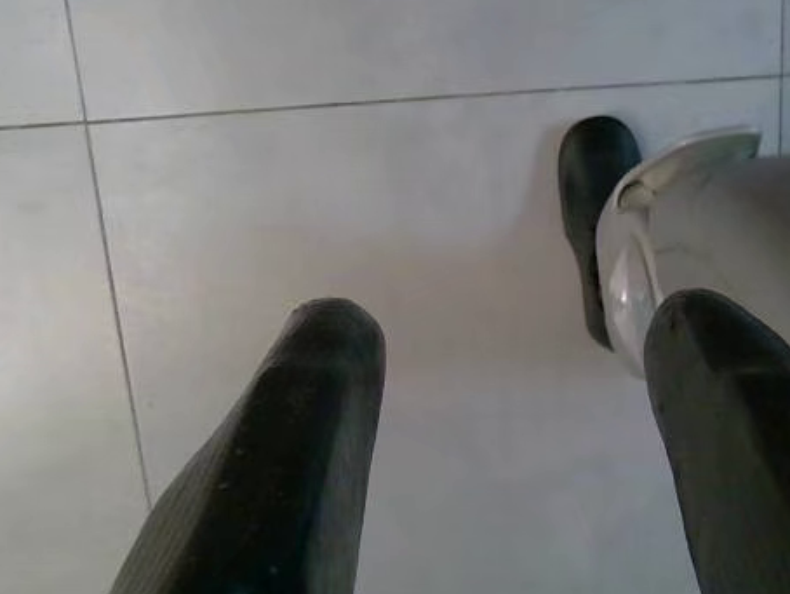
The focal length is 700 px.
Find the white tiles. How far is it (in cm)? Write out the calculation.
Pixel: (343, 53)
Edge pixels: (79, 52), (779, 4)
Apparent size = sqrt((779 - 79)**2 + (52 - 4)**2) = 702 px
Real size ~ 56.8 cm
Depth = focal length * real size / apparent size = 700 * 56.8 / 702 = 56.6 cm
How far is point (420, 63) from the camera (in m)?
0.56
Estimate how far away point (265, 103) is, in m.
0.57
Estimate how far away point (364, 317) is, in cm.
9.5
